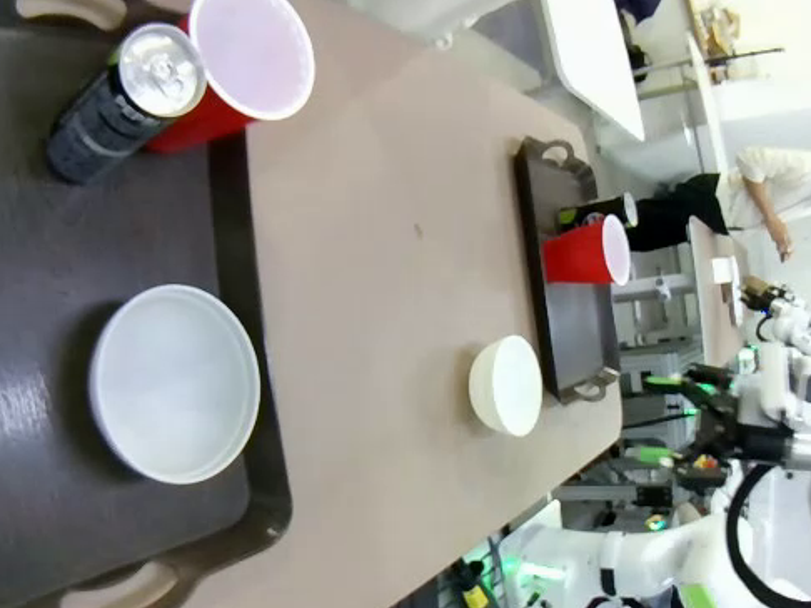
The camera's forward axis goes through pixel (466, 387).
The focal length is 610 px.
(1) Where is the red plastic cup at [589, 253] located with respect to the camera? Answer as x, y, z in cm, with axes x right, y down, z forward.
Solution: [16.7, -18.3, 80.0]
